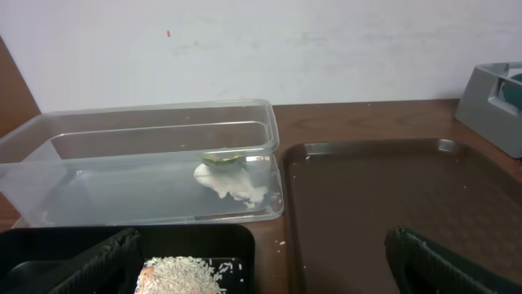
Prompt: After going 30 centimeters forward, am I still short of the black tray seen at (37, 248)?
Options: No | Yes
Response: No

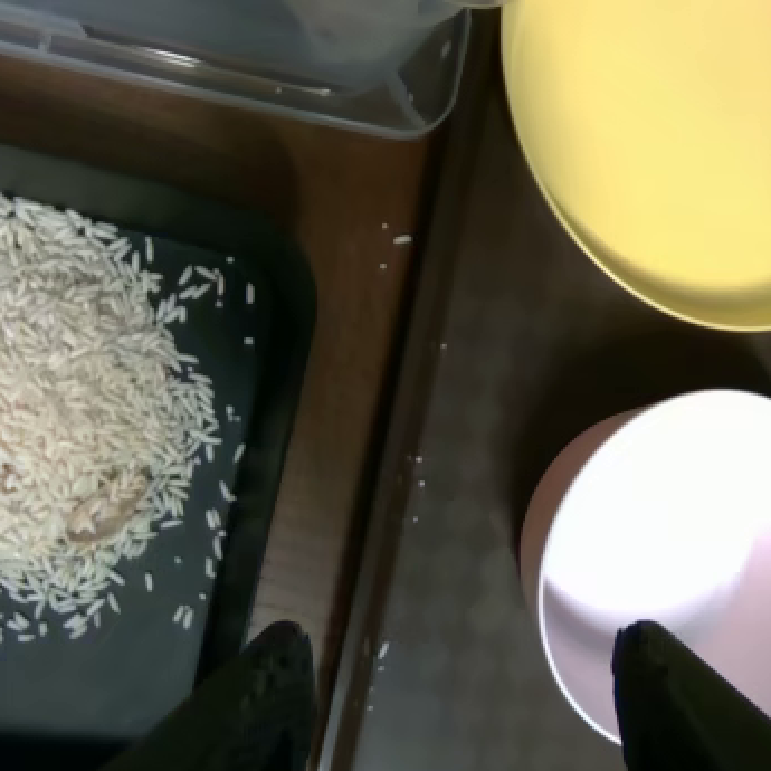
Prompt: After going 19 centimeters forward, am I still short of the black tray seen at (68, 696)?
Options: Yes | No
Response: No

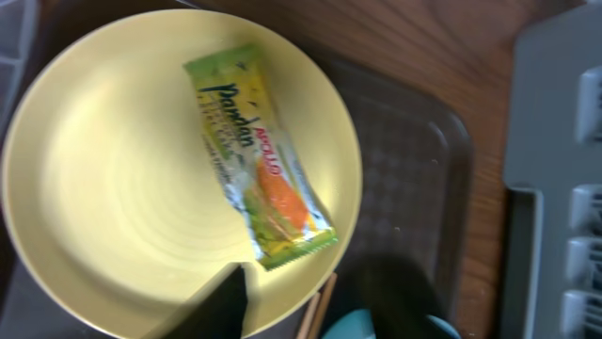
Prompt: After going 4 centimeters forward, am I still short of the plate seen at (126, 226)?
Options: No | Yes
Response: Yes

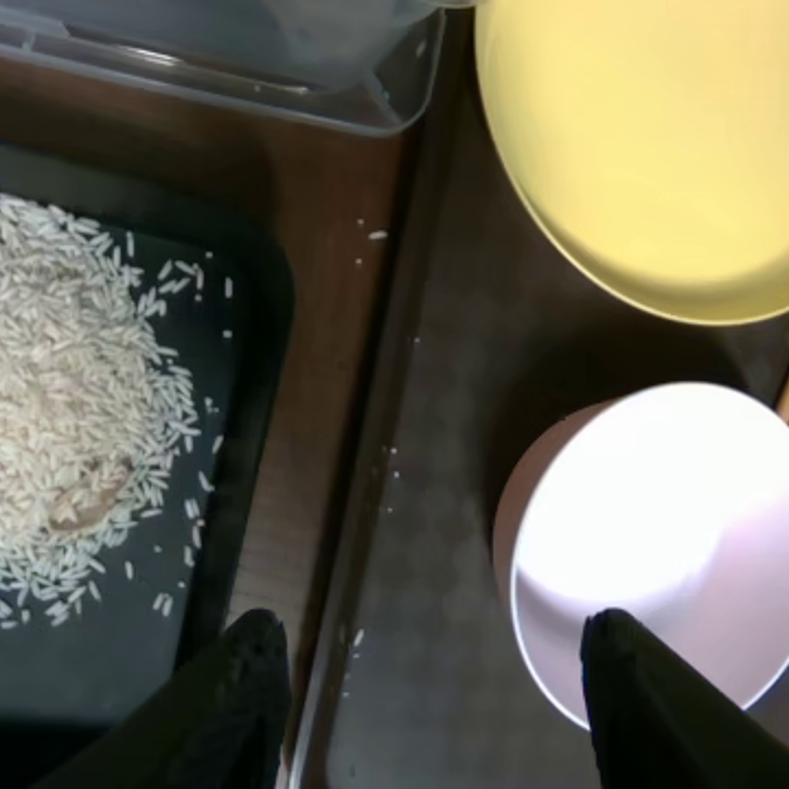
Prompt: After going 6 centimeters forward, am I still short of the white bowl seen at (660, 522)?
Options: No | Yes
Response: Yes

